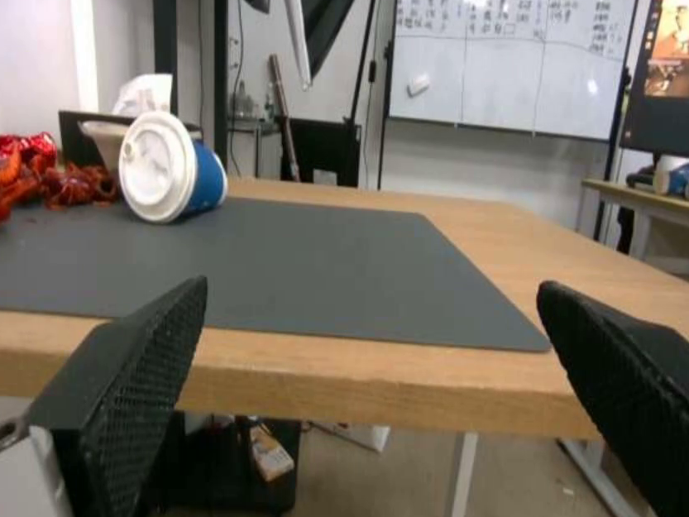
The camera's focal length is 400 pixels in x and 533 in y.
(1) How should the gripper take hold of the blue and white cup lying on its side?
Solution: Gently, around its sides
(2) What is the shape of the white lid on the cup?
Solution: Round
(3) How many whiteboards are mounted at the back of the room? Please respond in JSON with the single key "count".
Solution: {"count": 1}
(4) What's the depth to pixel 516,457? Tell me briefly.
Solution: About 1.47 m.
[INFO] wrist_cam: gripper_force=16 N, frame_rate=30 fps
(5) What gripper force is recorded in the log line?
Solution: 16 N
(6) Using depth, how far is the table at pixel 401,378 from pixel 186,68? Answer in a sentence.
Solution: The distance is about 1.36 m.
